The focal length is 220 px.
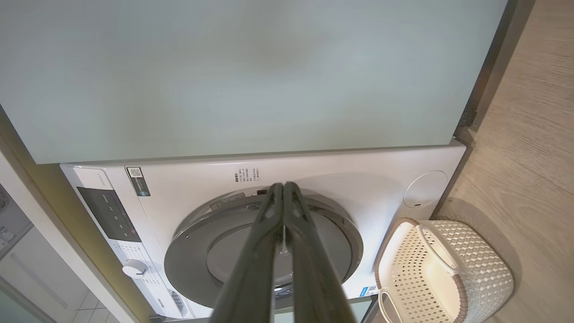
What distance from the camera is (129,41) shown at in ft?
0.93

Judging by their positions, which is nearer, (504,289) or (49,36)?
(49,36)

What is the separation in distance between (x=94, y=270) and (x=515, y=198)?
0.89 m

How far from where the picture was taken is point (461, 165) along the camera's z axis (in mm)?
503

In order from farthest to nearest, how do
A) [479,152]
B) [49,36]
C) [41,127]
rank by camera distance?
1. [479,152]
2. [41,127]
3. [49,36]

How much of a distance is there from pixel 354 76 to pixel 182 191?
1.206 feet

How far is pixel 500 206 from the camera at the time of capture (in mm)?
425

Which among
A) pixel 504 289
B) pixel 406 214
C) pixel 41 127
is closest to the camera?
pixel 41 127

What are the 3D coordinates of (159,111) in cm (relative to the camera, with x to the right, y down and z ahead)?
(-19.2, -7.6, 33.4)

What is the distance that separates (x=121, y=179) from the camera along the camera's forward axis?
389 millimetres

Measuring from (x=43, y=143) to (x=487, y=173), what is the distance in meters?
0.83

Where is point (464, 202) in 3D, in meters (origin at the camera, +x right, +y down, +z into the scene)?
(0.427, 0.099, 0.505)

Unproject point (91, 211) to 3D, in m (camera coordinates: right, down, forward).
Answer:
(-0.394, 0.102, 0.434)

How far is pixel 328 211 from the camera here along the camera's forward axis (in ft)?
1.44

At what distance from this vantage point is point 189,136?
0.36m

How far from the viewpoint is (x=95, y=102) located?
1.031ft

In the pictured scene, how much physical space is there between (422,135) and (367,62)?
0.649 feet

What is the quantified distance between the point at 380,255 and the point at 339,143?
40.3 centimetres

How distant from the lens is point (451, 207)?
0.54 m

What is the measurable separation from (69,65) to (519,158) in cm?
75.2

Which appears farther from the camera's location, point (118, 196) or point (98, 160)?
point (118, 196)

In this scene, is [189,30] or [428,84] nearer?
[189,30]

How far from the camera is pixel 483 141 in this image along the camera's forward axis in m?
0.46
